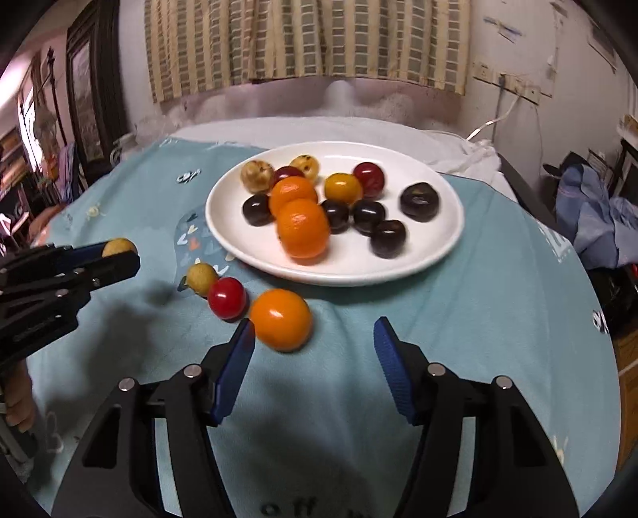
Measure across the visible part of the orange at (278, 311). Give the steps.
Actual size ≈ 4.0 cm
Edges: (270, 289), (294, 350)
Size in the image = √((294 - 270)² + (350 - 289)²) = 66 px
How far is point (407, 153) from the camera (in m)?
0.376
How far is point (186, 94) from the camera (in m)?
0.858
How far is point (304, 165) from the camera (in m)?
0.263
